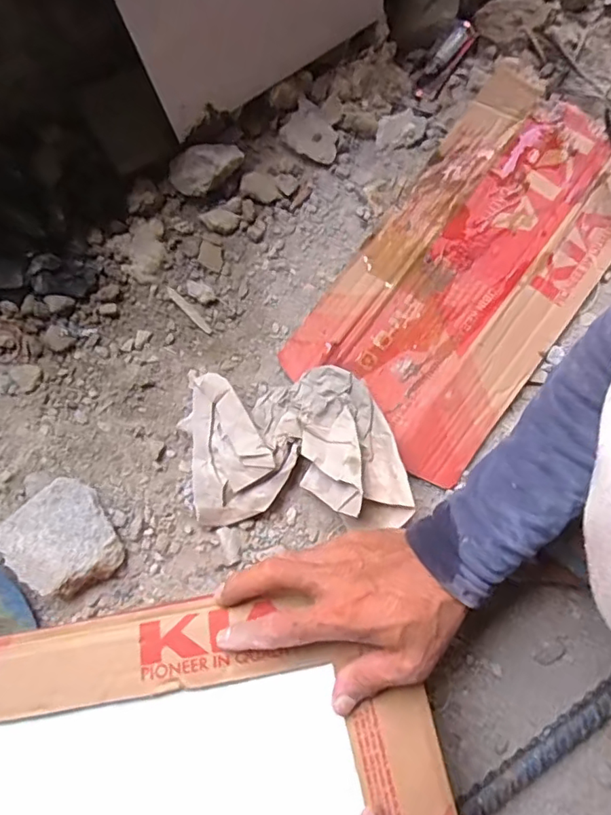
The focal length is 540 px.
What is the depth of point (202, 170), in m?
0.525
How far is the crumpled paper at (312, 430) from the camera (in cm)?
47.5
